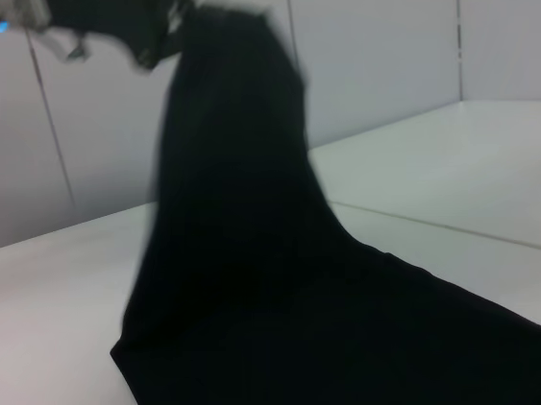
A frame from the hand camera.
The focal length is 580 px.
Give the 3D distance separating the spot at (355, 116) and the spot at (460, 2). Reply in plain English.
=> My estimate is 0.328 m.
Give the 3D distance separating the spot at (503, 223) and the spot at (505, 99). Reply in plain English.
=> My estimate is 0.678 m.
Give the 3D distance separating the spot at (401, 246) and the spot at (343, 131). Reply in plain English.
=> My estimate is 0.553 m.
Compute the depth of the spot at (503, 223) in camera coordinates. Reply in plain English.
=> Approximately 0.544 m.
How far does the camera sit from the spot at (460, 2)? Reply in plain English.
=> The depth is 1.138 m.
Let me know the depth of the spot at (355, 116). Reply in plain English.
=> About 1.063 m from the camera.
